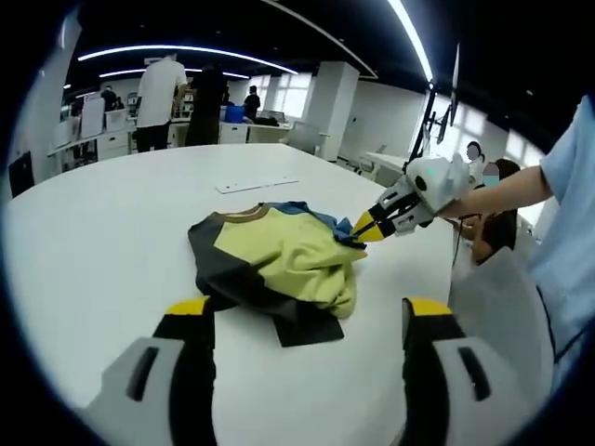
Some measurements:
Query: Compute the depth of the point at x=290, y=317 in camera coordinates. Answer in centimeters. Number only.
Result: 19.3
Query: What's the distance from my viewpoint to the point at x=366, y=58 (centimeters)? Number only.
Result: 311.3
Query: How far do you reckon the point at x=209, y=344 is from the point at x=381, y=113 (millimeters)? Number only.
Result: 5479
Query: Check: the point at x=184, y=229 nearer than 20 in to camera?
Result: Yes
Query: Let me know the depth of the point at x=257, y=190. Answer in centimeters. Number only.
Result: 54.6
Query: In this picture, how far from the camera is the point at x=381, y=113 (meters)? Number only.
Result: 4.326
